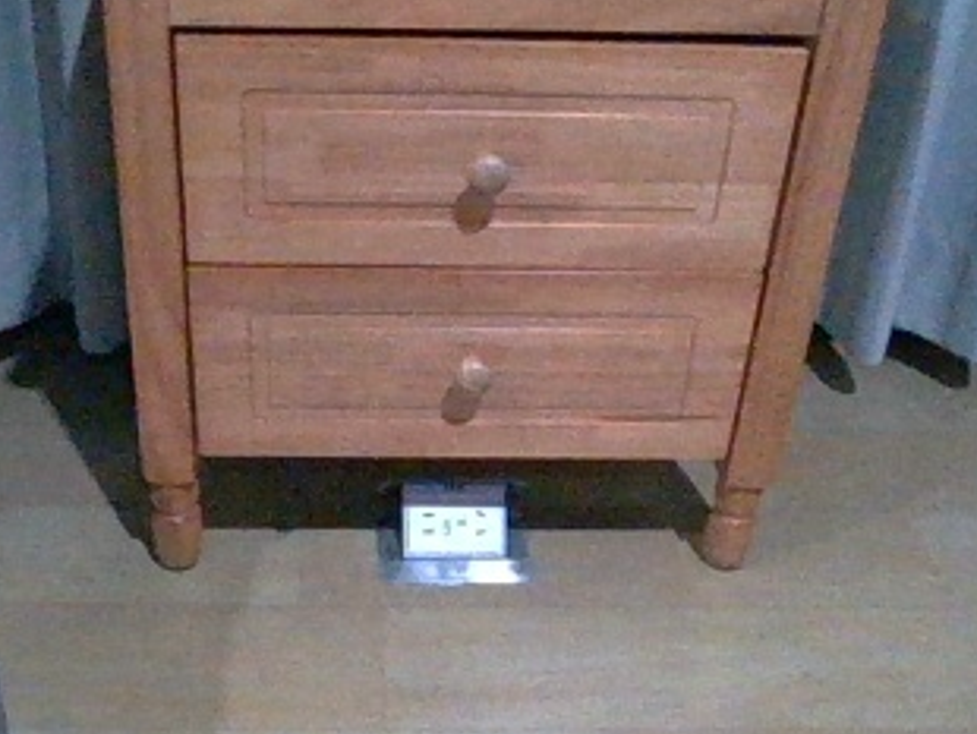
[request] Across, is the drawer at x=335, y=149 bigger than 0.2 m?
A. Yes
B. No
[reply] B
